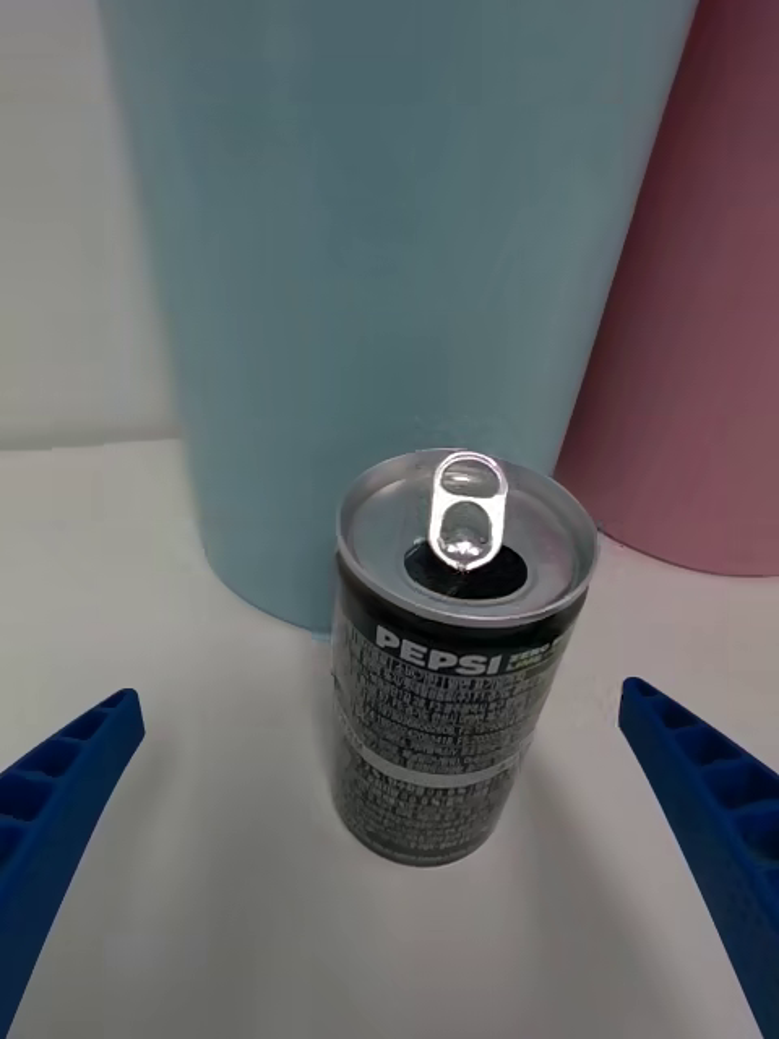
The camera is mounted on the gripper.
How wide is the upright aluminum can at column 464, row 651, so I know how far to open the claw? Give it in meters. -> Roughly 0.048 m.
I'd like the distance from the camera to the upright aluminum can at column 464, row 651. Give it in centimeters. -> The depth is 11.4 cm.
